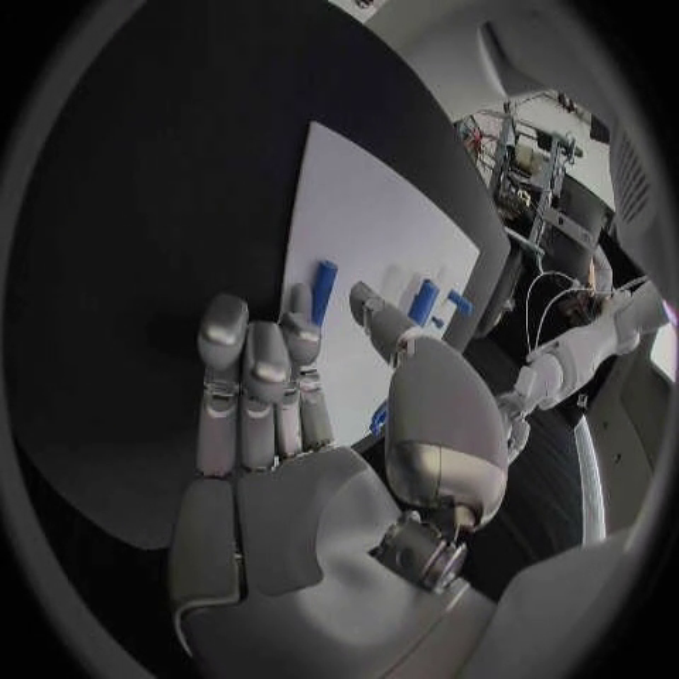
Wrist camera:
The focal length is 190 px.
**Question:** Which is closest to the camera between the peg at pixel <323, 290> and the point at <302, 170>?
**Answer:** the point at <302, 170>

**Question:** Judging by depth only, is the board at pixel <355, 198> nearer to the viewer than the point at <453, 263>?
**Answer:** yes

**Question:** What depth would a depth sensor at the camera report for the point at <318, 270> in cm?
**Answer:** 12.9 cm

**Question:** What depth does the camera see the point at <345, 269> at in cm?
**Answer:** 15.2 cm

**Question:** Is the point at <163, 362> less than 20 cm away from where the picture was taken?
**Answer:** yes

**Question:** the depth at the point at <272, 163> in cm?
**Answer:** 8.9 cm

